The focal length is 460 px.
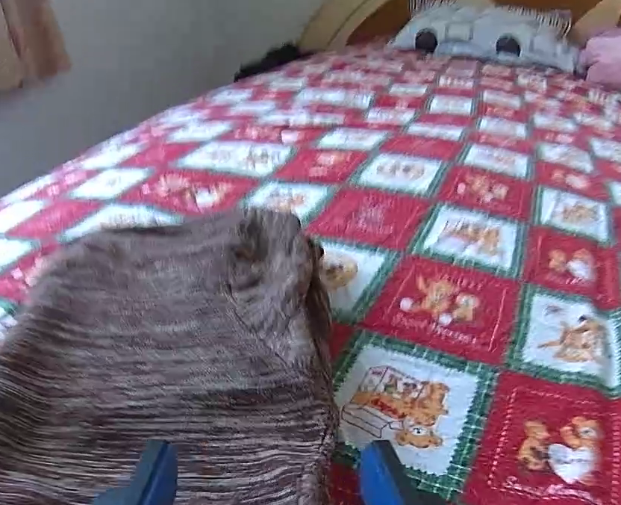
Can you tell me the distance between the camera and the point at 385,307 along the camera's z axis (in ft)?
0.99

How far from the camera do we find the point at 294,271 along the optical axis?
0.924 feet

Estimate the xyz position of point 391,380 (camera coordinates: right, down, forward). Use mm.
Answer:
(46, 70, 245)

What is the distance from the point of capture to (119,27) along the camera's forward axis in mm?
1507

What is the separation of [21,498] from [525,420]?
253 millimetres

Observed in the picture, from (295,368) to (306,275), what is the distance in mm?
81

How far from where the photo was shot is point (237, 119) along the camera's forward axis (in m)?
0.73

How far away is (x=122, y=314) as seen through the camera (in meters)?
0.26

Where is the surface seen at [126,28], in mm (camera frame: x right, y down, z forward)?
(-676, -904, 1533)

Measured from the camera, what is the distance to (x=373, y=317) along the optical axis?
291mm

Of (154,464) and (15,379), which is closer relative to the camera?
(154,464)

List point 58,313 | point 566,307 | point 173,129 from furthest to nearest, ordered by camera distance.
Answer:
point 173,129 > point 566,307 > point 58,313

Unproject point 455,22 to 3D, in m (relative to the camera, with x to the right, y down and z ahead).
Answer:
(0.477, -0.758, 1.307)

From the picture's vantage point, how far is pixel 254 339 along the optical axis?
9.17 inches

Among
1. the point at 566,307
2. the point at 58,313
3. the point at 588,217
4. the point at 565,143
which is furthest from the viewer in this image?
the point at 565,143

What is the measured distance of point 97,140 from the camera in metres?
1.53

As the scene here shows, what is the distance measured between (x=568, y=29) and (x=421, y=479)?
1.69 meters

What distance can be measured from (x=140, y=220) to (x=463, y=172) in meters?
0.34

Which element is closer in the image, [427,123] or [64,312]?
[64,312]

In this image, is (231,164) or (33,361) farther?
(231,164)

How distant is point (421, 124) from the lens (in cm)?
66.9

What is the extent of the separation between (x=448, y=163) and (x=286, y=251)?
0.27 meters
